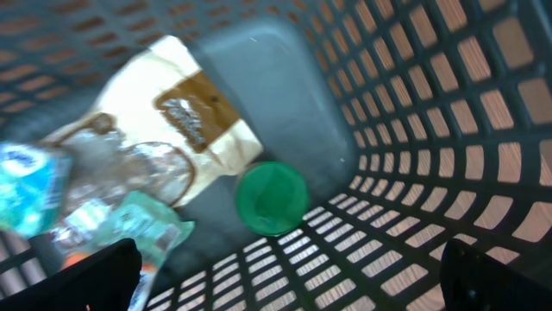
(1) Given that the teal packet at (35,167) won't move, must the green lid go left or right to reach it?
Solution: left
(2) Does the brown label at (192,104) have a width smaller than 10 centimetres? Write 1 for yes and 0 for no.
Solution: 1
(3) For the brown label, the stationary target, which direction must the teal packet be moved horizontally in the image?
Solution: right
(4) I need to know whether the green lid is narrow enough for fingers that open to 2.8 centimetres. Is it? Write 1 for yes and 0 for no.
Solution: 0
